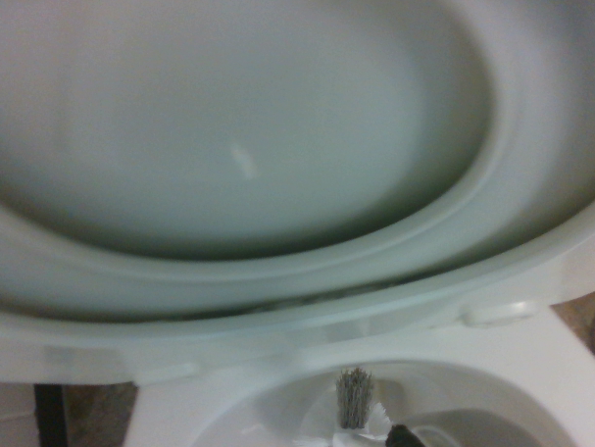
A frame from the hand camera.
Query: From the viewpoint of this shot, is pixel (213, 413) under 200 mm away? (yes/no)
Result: No.
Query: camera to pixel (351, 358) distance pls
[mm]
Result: 364
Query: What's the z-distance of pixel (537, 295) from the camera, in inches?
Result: 11.5
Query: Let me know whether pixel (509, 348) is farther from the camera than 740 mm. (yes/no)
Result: No.
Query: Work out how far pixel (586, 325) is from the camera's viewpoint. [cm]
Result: 69.2
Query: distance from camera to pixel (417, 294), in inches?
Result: 10.2
